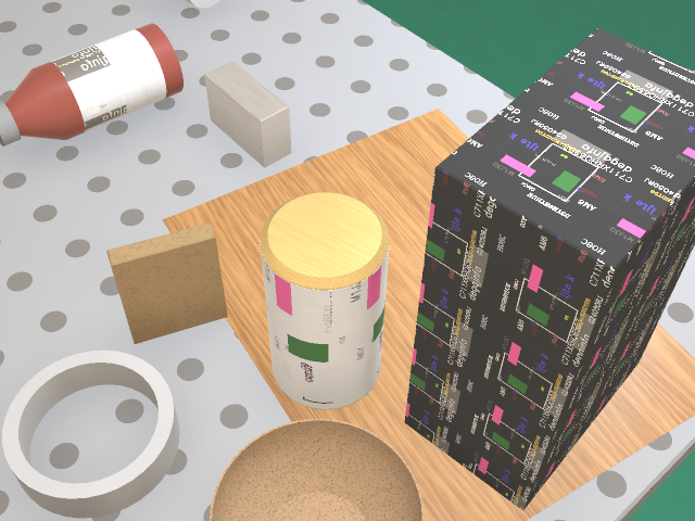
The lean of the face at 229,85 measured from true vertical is 89°.
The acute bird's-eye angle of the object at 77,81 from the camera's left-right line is 36°.
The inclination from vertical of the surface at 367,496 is 52°.
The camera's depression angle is 50°.
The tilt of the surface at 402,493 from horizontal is 63°.
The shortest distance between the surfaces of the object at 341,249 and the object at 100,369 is 6.1 centimetres.
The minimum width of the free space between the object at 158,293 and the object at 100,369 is 2.1 centimetres.
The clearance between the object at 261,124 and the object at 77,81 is 2.7 centimetres.
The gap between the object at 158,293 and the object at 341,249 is 4.0 centimetres.
